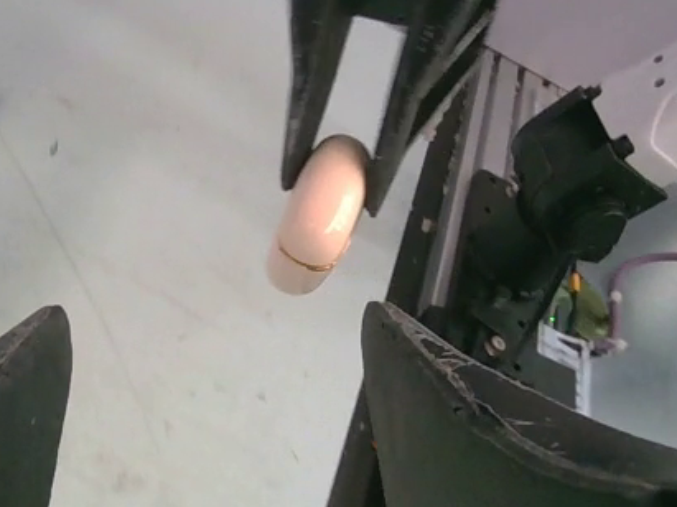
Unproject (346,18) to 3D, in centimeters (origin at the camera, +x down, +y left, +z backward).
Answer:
(-8.0, -0.2, -24.3)

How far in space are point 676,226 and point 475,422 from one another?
0.712m

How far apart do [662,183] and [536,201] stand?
0.072 metres

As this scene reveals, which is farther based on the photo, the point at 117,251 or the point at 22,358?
the point at 117,251

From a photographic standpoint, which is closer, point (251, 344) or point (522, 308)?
point (251, 344)

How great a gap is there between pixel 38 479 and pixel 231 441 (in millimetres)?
283

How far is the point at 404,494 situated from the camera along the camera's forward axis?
0.114 m

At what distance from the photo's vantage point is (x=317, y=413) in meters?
0.431

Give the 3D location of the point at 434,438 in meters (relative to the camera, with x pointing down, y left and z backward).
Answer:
(0.025, -0.012, -0.098)

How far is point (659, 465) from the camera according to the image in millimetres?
74

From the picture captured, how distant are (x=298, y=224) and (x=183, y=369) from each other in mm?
213

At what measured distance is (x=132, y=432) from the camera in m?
0.370

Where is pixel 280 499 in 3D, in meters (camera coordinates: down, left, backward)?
(0.134, 0.033, -0.389)

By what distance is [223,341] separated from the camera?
0.430 metres

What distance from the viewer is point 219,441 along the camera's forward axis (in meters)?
0.391

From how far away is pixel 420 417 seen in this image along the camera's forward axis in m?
0.105

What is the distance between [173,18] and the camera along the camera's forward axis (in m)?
0.594

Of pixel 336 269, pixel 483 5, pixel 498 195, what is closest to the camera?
pixel 483 5

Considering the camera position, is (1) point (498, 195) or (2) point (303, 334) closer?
(2) point (303, 334)

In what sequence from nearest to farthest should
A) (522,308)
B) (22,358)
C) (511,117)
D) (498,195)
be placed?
(22,358) < (522,308) < (498,195) < (511,117)

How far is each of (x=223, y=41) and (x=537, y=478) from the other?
0.585 m

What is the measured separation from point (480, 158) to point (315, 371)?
11.82 inches

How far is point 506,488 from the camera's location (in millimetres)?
75
